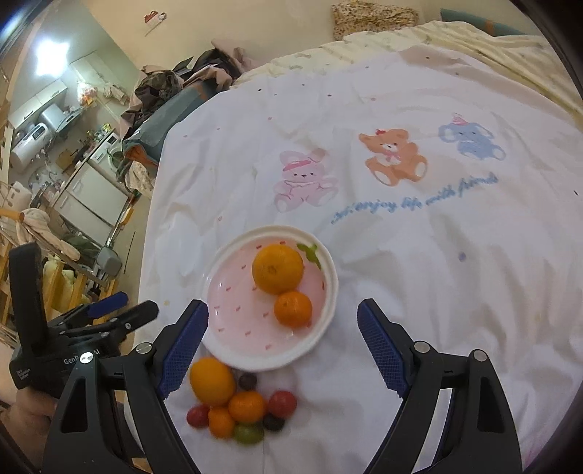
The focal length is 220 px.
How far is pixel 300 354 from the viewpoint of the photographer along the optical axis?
0.700ft

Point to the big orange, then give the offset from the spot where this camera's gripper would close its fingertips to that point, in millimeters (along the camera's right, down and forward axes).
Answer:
[212, 381], offset (-79, 118, 78)

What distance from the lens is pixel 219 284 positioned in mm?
324

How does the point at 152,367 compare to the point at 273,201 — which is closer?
the point at 152,367

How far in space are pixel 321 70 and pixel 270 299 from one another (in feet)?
2.632

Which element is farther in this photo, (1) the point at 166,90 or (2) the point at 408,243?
(1) the point at 166,90

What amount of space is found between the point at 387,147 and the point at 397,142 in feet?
0.080

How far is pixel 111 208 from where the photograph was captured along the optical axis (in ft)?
6.672

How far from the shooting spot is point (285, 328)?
25.9 cm

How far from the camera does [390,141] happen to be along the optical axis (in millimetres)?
327

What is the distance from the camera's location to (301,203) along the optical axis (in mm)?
349

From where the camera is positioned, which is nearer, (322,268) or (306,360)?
(306,360)

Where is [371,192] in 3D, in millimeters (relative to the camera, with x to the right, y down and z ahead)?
(123, -69, 288)

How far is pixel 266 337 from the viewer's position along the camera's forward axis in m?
0.263

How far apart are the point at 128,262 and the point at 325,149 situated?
6.002 ft

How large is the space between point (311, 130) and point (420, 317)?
40.2 cm

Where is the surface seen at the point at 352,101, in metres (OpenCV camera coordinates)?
(0.162, -0.329, 0.430)

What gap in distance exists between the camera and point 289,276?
254mm
